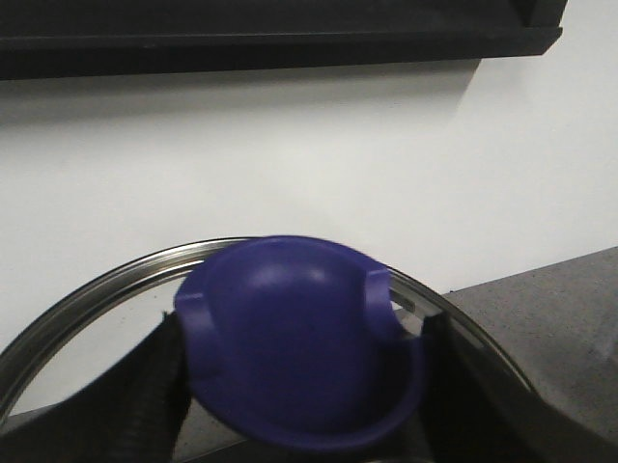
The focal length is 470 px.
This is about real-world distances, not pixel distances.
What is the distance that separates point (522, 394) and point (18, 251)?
1.200 feet

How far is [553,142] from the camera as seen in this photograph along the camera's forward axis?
544mm

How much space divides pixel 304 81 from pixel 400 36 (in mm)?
87

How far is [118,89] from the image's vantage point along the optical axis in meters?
0.33

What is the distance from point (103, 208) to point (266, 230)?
13.9 centimetres

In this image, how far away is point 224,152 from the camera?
38.3cm

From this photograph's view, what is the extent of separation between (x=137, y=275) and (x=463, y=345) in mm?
121

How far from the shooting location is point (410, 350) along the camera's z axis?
0.348 ft

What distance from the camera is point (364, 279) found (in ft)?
0.40

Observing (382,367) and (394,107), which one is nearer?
(382,367)

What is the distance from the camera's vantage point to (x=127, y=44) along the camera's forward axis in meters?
0.27

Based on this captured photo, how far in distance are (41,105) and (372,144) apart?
10.48 inches

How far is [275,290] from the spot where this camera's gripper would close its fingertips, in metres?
0.02

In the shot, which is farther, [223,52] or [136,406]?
[223,52]

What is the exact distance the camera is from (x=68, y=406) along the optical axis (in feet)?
0.24

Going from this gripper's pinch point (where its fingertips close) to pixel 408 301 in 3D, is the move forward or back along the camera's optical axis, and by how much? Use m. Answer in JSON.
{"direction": "forward", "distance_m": 0.067}

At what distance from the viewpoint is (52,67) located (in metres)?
0.26

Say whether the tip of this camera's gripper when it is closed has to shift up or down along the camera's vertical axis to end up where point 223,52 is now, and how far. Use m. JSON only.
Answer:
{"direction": "up", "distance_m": 0.130}

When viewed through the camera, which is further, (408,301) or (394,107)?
(394,107)

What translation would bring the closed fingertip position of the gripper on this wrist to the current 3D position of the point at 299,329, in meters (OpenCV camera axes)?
(-0.002, -0.004, 0.003)

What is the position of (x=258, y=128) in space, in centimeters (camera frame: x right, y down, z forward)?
(-4.2, -6.8, 38.6)

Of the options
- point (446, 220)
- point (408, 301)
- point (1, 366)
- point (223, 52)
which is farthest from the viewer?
point (446, 220)

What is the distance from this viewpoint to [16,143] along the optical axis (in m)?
0.32

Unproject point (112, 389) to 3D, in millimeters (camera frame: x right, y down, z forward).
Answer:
(-32, 29, 77)

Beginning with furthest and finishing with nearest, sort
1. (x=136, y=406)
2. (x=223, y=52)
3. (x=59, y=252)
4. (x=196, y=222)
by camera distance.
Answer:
(x=196, y=222), (x=59, y=252), (x=223, y=52), (x=136, y=406)

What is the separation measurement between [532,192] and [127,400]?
1.897 feet

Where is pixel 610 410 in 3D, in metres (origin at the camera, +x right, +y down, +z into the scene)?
(0.284, 0.187, 0.453)
